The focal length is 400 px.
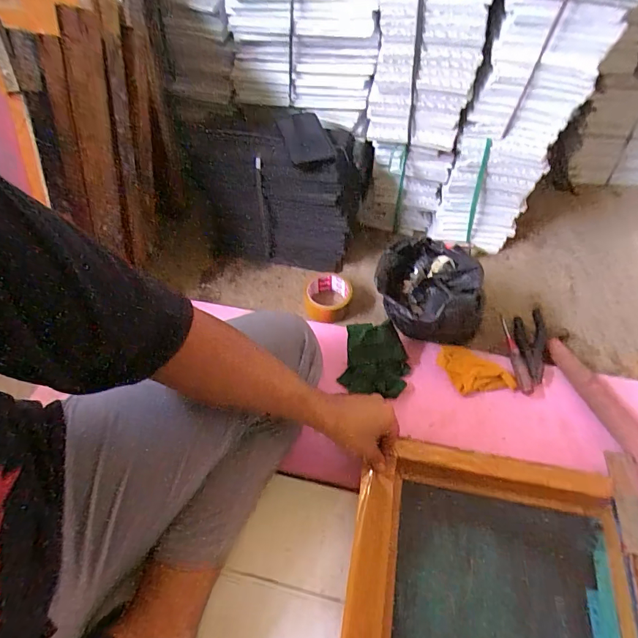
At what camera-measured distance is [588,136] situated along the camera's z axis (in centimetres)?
90.3

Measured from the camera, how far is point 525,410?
2.232 ft

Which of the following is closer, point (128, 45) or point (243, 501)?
point (243, 501)

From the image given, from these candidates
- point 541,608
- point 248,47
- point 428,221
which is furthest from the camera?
point 428,221

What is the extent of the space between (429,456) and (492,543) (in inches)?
5.35

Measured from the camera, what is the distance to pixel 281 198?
776 millimetres

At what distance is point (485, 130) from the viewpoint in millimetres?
686

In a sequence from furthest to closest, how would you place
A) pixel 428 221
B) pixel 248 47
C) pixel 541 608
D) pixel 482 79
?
pixel 428 221 → pixel 248 47 → pixel 482 79 → pixel 541 608

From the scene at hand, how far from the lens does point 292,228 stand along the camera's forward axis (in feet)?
2.711

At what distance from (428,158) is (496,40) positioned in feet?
0.674

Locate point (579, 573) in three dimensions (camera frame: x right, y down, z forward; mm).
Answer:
(330, 322, 511)

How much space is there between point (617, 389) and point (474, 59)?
22.63 inches

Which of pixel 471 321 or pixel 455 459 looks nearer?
pixel 455 459

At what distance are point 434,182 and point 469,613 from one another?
0.704 m

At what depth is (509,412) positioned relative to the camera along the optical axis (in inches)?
26.17

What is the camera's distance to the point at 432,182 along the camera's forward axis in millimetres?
798

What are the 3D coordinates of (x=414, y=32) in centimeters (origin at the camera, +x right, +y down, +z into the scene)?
(14.2, -42.6, 60.2)

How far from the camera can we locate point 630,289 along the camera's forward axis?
81.0 cm

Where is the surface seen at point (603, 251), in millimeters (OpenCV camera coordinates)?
(600, -143, 852)

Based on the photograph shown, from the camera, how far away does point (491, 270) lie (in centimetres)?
82.2

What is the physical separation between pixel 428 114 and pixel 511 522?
0.640 metres

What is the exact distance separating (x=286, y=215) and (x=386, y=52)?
320 mm

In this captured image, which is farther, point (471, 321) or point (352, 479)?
point (471, 321)
